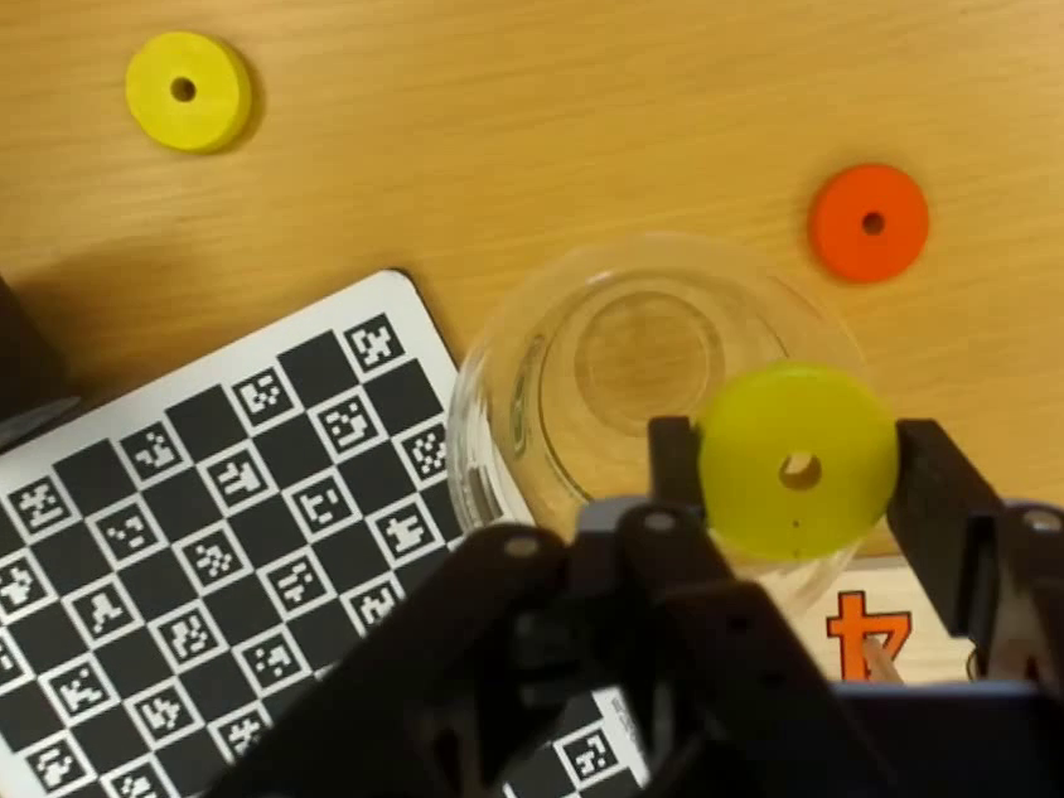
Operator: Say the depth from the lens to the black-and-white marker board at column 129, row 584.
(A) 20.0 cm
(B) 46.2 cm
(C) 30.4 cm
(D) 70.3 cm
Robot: C
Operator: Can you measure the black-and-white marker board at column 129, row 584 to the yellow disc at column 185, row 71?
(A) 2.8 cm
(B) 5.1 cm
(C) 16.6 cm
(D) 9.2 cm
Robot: C
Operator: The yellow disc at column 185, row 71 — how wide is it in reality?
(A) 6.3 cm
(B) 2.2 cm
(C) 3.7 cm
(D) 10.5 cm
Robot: C
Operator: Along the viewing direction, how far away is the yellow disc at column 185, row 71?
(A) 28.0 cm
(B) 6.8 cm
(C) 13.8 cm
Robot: A
